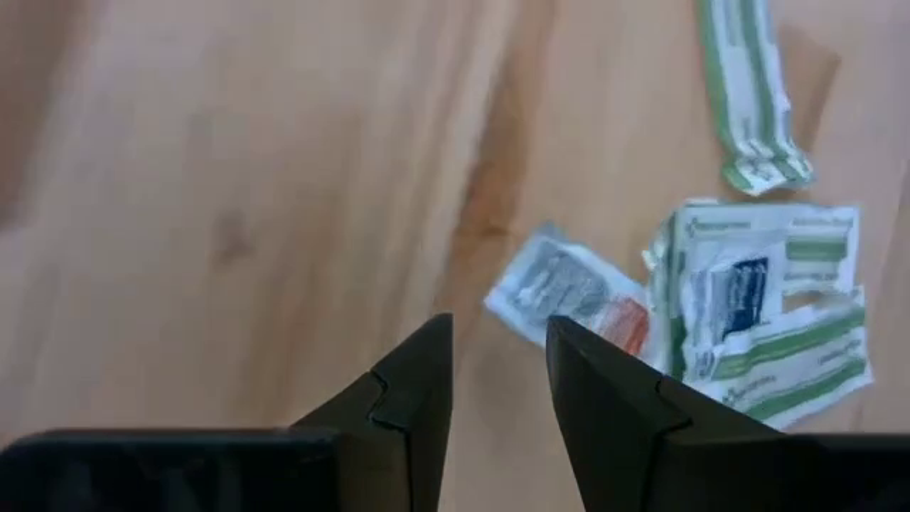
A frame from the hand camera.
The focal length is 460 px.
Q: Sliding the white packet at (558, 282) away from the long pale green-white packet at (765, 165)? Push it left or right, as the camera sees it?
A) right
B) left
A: B)
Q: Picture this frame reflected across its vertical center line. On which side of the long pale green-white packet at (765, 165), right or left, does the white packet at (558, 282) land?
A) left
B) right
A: B)
